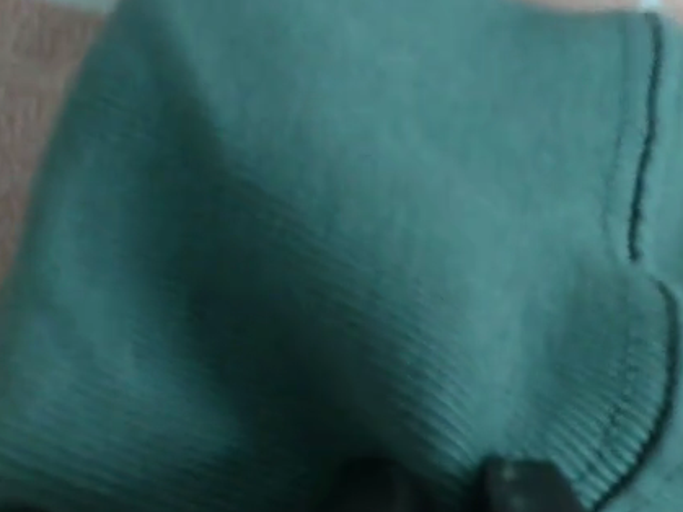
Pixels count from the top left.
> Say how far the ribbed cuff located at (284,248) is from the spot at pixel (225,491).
20 millimeters
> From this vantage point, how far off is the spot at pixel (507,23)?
164 millimeters
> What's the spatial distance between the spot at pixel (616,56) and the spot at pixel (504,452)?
63 millimeters
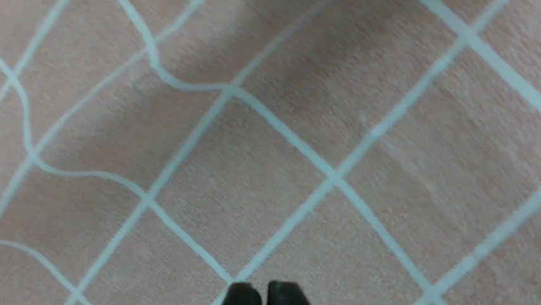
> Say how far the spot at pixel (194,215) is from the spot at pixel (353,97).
64 millimeters
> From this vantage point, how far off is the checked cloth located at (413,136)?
151 millimeters
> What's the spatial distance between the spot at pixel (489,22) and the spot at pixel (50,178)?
145 millimeters
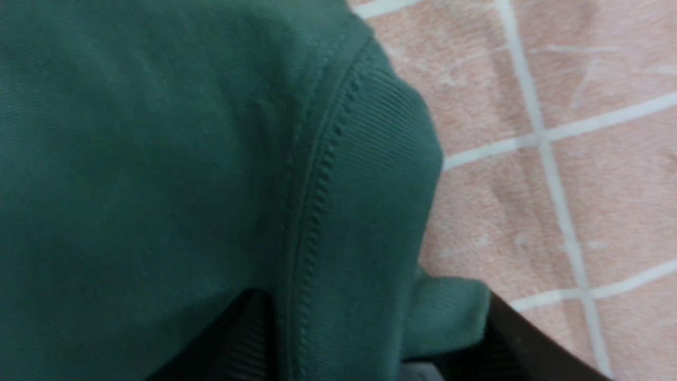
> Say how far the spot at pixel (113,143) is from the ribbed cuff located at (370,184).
59 millimeters
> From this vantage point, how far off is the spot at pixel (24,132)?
103 millimeters
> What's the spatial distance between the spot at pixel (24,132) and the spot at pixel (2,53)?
17 millimeters
